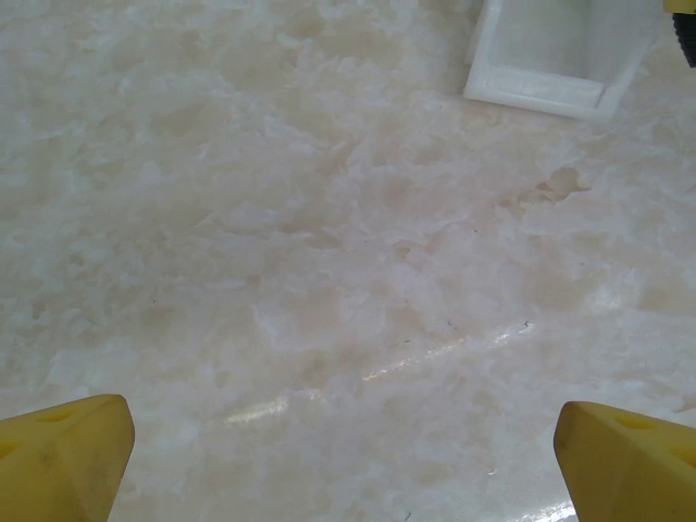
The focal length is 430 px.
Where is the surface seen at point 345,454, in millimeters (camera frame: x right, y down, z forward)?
(3, 137, 307)

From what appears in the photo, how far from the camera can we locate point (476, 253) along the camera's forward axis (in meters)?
0.35

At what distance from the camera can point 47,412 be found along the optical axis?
3.17 inches

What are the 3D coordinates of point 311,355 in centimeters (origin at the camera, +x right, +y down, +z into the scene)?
(-2.2, 6.9, 32.6)

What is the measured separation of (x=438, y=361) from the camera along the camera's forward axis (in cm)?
32.4

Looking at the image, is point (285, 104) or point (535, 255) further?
point (285, 104)

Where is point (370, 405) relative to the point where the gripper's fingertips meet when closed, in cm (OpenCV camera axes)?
(2.1, 7.0, 22.2)

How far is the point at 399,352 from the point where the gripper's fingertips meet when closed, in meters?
0.24

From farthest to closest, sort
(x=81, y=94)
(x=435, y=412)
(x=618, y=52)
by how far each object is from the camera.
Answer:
1. (x=81, y=94)
2. (x=618, y=52)
3. (x=435, y=412)

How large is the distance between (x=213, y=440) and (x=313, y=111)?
0.931 ft

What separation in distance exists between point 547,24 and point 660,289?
0.27 meters

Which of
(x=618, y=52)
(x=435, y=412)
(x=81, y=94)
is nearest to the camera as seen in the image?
(x=435, y=412)

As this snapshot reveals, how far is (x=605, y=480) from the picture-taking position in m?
0.08

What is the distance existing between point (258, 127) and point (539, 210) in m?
0.25

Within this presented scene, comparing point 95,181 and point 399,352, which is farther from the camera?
point 95,181

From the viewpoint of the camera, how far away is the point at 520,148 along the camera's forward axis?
1.217ft

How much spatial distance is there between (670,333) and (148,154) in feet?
1.48

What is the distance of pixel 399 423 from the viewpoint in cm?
31.2

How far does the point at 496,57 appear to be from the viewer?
395 mm

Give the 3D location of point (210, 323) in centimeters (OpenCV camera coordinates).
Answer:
(-10.2, 4.6, 33.3)

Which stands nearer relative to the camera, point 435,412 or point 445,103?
point 435,412

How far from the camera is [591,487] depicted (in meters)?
0.08

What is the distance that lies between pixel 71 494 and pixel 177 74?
40.1cm

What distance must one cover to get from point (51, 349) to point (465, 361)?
320 millimetres

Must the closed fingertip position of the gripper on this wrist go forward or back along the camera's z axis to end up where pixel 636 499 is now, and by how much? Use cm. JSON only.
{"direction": "back", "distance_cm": 2.2}

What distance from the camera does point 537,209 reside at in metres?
0.36

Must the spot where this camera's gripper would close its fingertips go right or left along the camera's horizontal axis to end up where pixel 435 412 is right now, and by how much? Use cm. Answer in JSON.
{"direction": "right", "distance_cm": 6.9}
